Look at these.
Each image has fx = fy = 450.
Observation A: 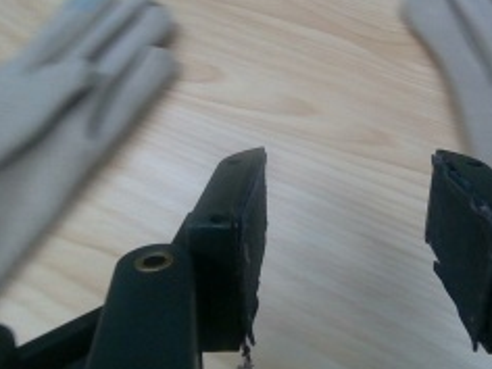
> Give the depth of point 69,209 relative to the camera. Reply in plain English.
The camera is 7.5 in from point 69,209.
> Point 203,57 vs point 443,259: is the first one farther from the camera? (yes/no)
yes
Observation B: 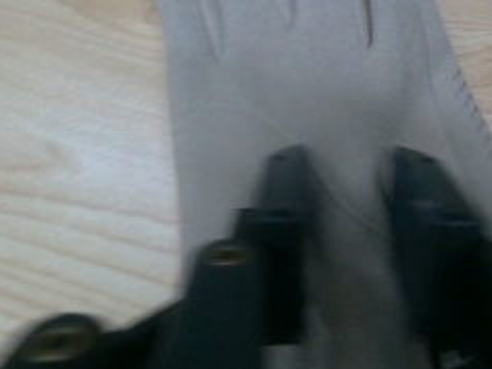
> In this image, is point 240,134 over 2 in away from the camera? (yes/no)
yes
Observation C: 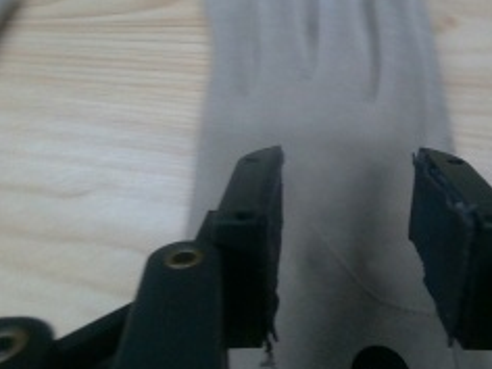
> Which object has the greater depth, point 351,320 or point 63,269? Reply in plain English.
That's point 63,269.
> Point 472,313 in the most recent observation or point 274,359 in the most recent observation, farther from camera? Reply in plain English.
point 274,359 in the most recent observation
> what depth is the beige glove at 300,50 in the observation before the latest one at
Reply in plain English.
Roughly 4.6 in.
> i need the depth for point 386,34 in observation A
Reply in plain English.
Around 9.0 in.
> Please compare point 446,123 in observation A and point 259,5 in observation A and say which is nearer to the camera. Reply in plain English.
Point 446,123 in observation A is closest.
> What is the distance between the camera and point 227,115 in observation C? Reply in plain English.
It's 6.5 in away.
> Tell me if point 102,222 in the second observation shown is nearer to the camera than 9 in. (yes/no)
yes
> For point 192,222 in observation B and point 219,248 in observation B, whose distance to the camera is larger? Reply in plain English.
Point 192,222 in observation B, it's more distant.
